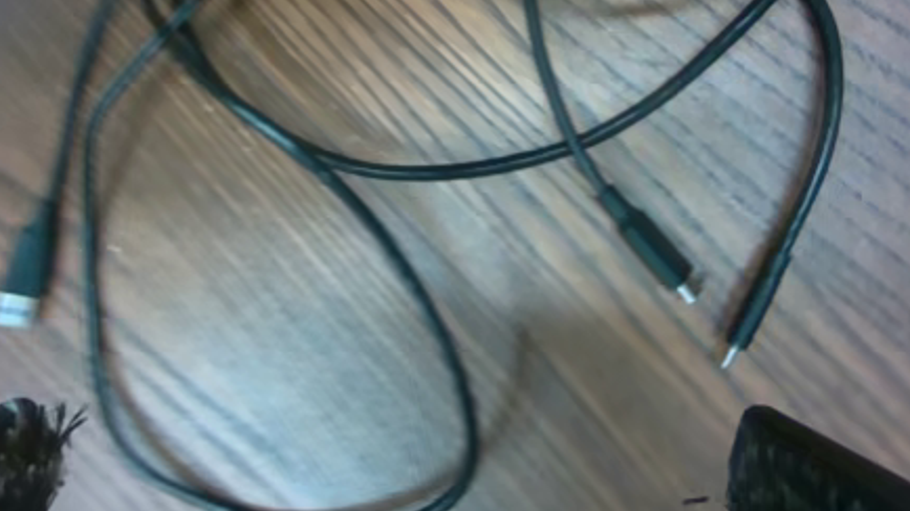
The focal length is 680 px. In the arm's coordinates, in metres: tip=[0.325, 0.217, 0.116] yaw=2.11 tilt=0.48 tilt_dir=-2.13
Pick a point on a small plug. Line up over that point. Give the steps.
Small plug: at (15, 304)
Going straight down, the gripper lands at: (495, 297)
Offset right in the picture ≈ -0.187 m
Offset up in the picture ≈ -0.013 m
Picture right, in the arm's axes = (cos(yaw), sin(yaw)) = (cos(2.11), sin(2.11)) = (-0.513, 0.858)
Picture up, in the arm's axes = (-sin(yaw), cos(yaw)) = (-0.858, -0.513)
Move = offset right × picture right + offset up × picture up = -0.187 × (-0.513, 0.858) + (-0.013) × (-0.858, -0.513) = (0.107, -0.154) m
Goal = tip + move = (0.325, 0.217) + (0.107, -0.154) = (0.432, 0.063) m
Distance to move = √(0.107² + (-0.154)²) = 0.188 m
Lined up already (within 0.02 m)? 0.188 ≥ 0.02, so no
